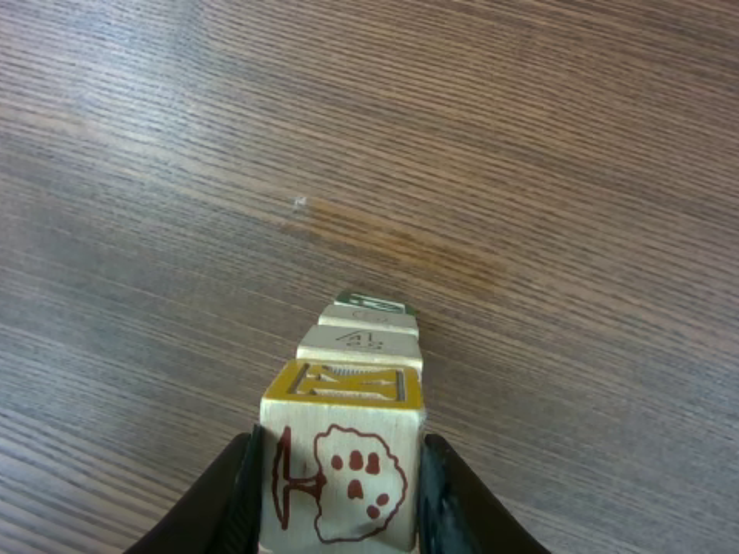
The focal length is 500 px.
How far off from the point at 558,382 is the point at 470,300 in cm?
5.0

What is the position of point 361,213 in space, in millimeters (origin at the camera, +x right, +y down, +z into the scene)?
(-4, -26, 206)

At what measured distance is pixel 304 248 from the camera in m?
0.208

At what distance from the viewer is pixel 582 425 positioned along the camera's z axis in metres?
0.211

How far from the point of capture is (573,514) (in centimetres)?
21.5

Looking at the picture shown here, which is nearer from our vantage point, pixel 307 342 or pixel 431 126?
pixel 307 342

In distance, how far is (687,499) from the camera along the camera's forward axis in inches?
8.38

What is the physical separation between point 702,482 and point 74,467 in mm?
273

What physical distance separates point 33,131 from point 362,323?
172 mm

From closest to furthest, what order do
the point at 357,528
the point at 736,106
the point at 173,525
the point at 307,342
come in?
the point at 173,525
the point at 357,528
the point at 307,342
the point at 736,106

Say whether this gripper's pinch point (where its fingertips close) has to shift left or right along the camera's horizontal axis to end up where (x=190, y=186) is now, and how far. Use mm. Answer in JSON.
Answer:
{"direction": "left", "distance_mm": 70}

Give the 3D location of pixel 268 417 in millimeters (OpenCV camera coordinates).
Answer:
(-18, 26, 90)

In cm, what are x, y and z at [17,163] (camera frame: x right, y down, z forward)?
(-15.4, -5.0, 20.9)

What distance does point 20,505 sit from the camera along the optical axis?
0.738 ft

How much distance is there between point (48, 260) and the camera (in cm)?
21.2

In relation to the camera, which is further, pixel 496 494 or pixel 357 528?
pixel 496 494

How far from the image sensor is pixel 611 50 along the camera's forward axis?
196 millimetres

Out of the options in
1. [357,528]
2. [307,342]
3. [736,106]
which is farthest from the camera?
[736,106]

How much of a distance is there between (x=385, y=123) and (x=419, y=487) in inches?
5.91

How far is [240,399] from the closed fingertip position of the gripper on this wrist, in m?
0.132

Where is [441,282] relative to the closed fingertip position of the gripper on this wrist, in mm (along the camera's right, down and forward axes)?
(35, -32, 112)

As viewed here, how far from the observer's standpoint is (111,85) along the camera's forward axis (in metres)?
0.204

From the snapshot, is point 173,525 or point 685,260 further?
point 685,260

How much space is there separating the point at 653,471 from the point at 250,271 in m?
0.187

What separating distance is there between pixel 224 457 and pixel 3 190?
0.202 m

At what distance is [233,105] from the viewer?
0.667 feet

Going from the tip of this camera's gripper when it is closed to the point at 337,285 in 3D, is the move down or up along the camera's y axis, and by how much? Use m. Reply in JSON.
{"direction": "up", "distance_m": 0.031}
